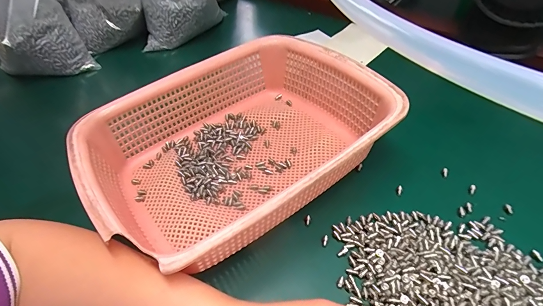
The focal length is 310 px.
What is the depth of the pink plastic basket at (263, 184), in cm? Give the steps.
Endpoints: (90, 220), (381, 75)
Real span ≈ 34.1 cm
Span in the image = √((381 − 90)² + (220 − 75)²) = 325 px
Distance from the camera = focal length × real span / span in the image = 310 × 34.1 / 325 = 32.5 cm
